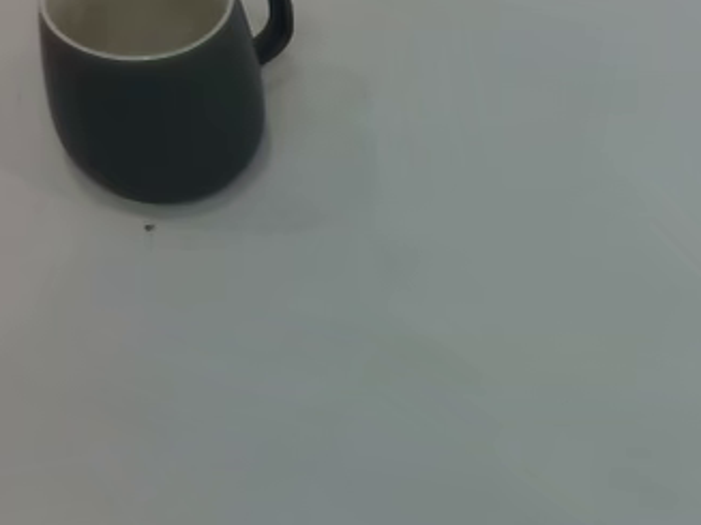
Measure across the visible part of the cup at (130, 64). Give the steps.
Actual size ≈ 9.4 cm
Opposite edges: (42, 53), (261, 82)
Size in pixels = sqrt((261 - 42)^2 + (82 - 53)^2) = 221 px
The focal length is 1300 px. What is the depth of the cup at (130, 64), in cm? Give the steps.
Distance from the camera = focal length * actual size / size in pixels = 1300 * 9.4 / 221 = 55.3 cm
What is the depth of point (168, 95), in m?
0.547
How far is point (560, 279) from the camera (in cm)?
58.9
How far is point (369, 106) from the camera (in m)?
0.638
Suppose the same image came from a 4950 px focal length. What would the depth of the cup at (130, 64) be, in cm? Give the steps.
Distance from the camera = focal length * actual size / size in pixels = 4950 * 9.4 / 221 = 210.5 cm
